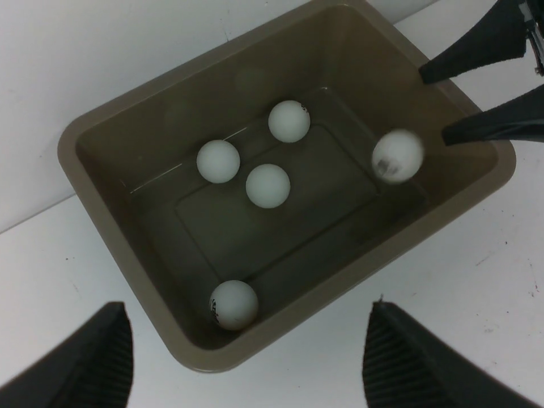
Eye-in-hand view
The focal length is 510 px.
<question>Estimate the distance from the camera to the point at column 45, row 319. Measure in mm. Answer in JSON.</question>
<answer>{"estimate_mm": 421}</answer>
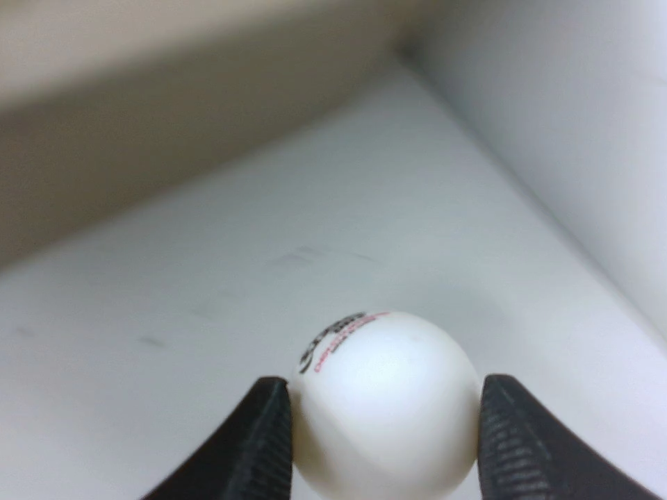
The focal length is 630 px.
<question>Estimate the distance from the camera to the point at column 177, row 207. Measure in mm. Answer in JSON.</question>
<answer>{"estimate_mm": 174}</answer>
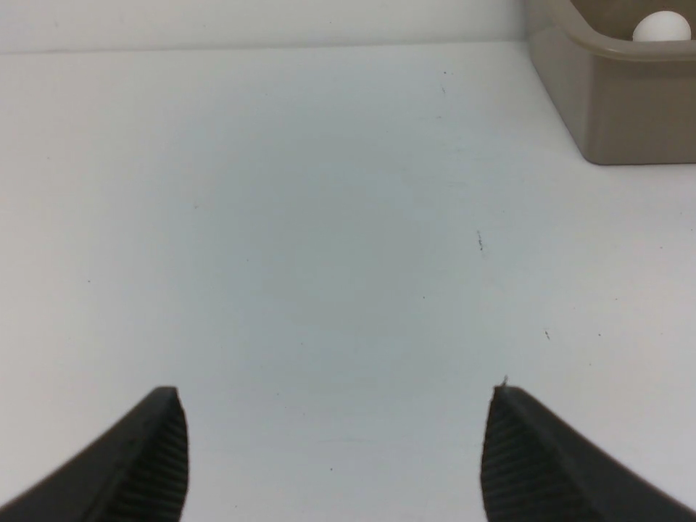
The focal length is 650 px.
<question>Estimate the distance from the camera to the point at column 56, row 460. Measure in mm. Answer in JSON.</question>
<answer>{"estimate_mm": 263}</answer>
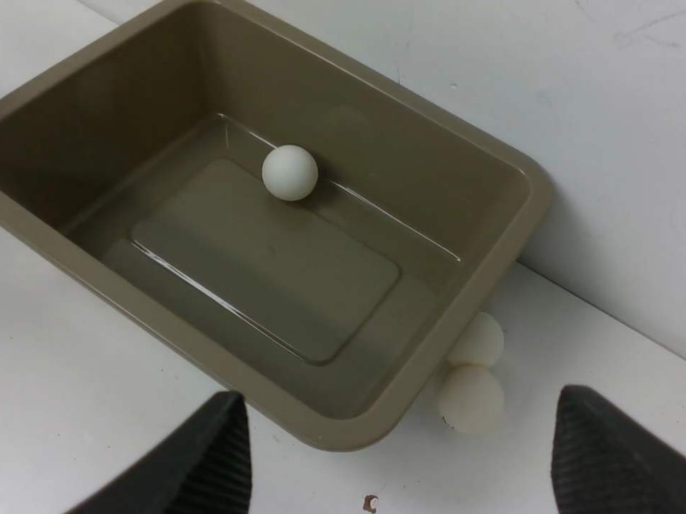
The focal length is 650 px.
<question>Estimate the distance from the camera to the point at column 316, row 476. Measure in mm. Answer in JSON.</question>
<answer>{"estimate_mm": 377}</answer>
